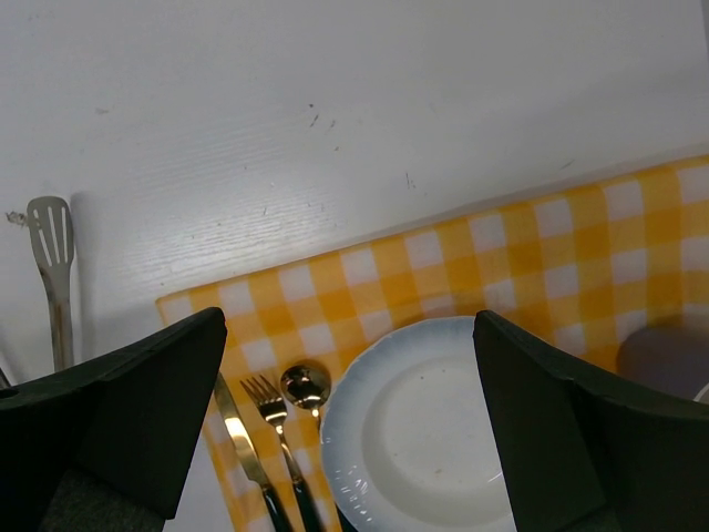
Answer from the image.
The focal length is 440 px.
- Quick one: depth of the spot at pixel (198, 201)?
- 348 mm
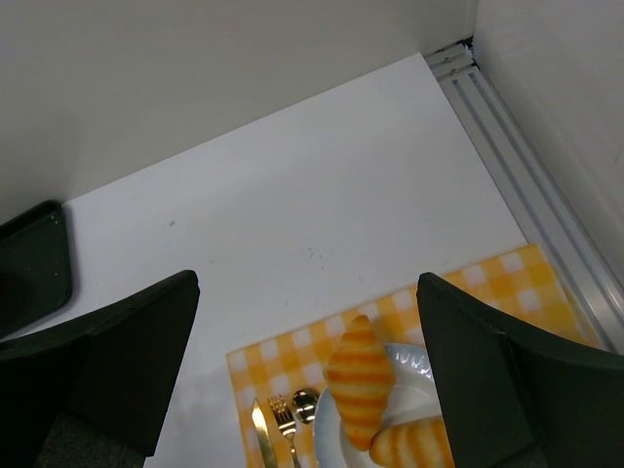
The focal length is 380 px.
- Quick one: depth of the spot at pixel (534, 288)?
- 475 mm
